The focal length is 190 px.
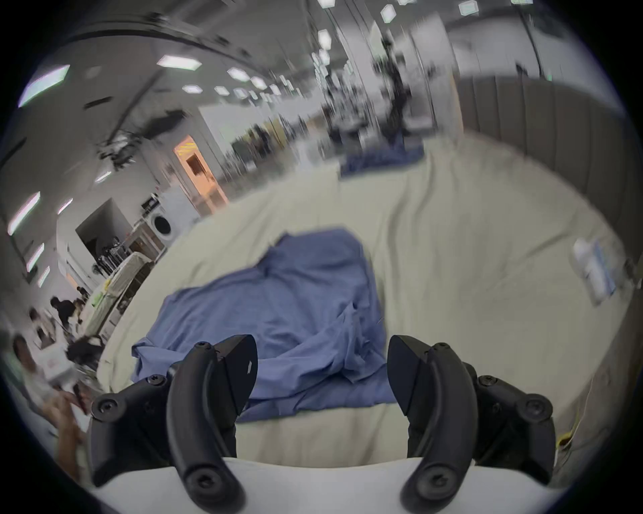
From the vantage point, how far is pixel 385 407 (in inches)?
6.33

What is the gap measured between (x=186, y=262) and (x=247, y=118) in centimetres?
755.7

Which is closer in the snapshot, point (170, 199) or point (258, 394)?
point (258, 394)

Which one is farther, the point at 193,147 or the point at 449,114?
the point at 193,147

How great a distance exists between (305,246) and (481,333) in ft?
1.130

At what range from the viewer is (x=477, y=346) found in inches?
6.43

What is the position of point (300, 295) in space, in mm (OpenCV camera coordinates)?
(-35, 65, 318)

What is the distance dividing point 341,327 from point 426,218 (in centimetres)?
28.0

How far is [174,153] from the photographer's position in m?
5.271

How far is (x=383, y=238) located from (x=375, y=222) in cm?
6.1

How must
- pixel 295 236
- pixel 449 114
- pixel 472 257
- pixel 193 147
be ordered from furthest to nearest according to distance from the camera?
1. pixel 193 147
2. pixel 449 114
3. pixel 295 236
4. pixel 472 257

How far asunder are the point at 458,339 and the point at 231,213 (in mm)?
998

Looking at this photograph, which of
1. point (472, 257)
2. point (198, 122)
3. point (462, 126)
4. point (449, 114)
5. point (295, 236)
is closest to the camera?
point (472, 257)

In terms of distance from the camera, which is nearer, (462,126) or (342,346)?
(342,346)

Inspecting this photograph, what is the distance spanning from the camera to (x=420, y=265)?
0.280 m

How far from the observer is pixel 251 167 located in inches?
222.69

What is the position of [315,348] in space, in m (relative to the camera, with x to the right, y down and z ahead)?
(-0.007, 0.115, 0.223)

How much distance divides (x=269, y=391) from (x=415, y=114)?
4482 mm

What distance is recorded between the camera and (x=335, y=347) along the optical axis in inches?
8.44

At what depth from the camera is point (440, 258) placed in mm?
273

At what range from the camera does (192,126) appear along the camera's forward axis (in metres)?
4.806

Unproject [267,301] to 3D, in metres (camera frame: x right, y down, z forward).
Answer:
(-0.101, 0.081, 0.340)

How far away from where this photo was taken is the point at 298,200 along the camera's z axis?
0.649 metres
